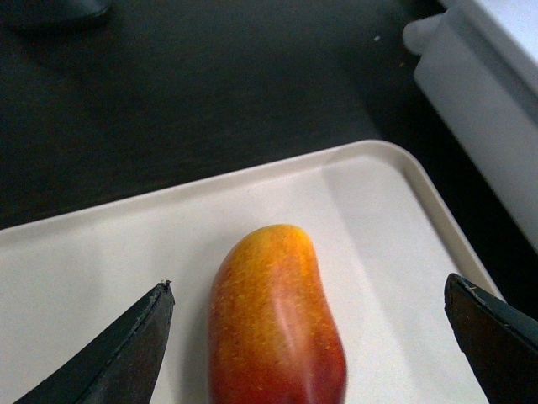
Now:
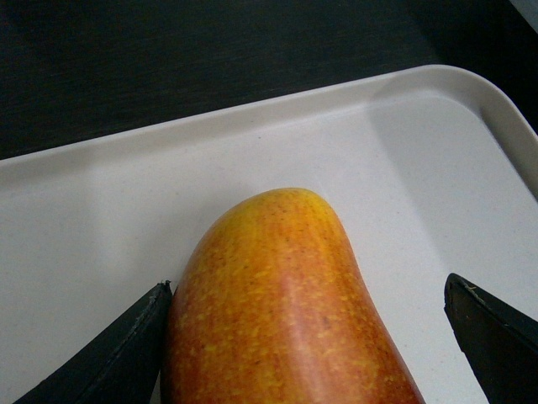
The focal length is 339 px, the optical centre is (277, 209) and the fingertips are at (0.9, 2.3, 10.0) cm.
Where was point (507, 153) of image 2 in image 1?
[418, 199]
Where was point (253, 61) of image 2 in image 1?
[246, 136]
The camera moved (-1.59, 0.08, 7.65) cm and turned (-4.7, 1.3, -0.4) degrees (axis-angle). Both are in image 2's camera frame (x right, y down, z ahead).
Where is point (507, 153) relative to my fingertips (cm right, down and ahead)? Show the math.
Same point in image 1: (418, 199)
Lens distortion: small
With the camera's turn undone = (418, 199) rotated by (4.7, -1.3, 0.4) degrees = (410, 172)
Shift in x = 410 − 507 = -97 px
Pixels from centre = 410 − 277 = 133 px
Depth = (focal length × move right − pixels from centre × move ahead) / shift = (339 × (-1.59) − 133 × 7.65) / (-97) = (-539.01 − 1017.45) / (-97) = -1556.46 / (-97) = 16.0 cm
Right of the camera ≈ 11.0 cm
Down from the camera ≈ -2.7 cm
Offset = (right, down, depth) − fingertips = (11.0, -2.7, 16.0) − (0.9, 2.3, 10.0) = (10.1, -5.0, 6.0) cm
Is that point where the fingertips would close? no
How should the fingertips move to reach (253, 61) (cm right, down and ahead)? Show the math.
Same point in image 1: (246, 136)
Lens distortion: small
With the camera's turn undone = (246, 136) rotated by (4.7, -1.3, 0.4) degrees = (238, 106)
Shift in y = 106 − 61 = 45 px
Pixels from centre = 106 − 209 = -103 px
Depth = (focal length × move down − pixels from centre × move ahead) / shift = (339 × 0.08 − (-103) × 7.65) / 45 = (27.12 − (-787.95)) / 45 = 815.07 / 45 = 18.1 cm
Right of the camera = (x − centre x) × depth / focal length = (253 − 277) × 18.1 / 339 = -1.3 cm
Down from the camera = (y − centre y) × depth / focal length = (61 − 209) × 18.1 / 339 = -7.9 cm
Offset = (right, down, depth) − fingertips = (-1.3, -7.9, 18.1) − (0.9, 2.3, 10.0) = (-2.2, -10.2, 8.1) cm
Is that point where the fingertips would close? no
